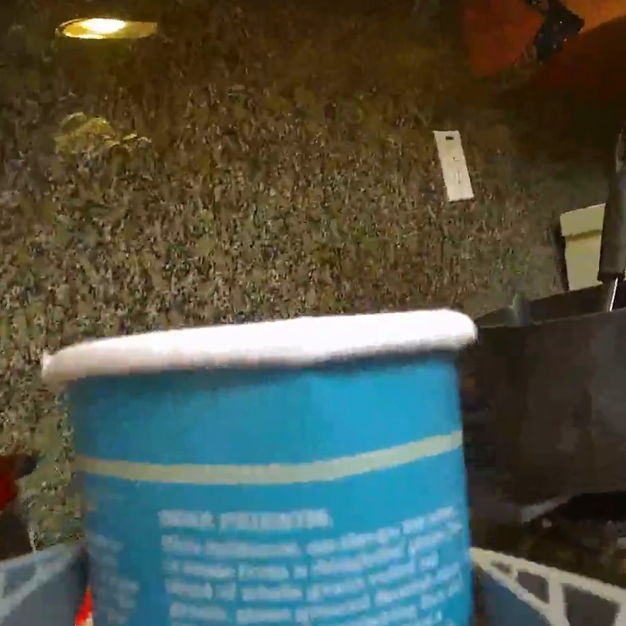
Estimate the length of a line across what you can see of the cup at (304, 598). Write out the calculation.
True size ≈ 6.3 cm
Opposite edges: (93, 619), (473, 582)
Apparent size = √((473 − 93)² + (619 − 582)²) = 382 px
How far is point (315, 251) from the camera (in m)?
0.81
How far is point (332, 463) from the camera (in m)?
0.09
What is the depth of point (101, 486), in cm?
10.2
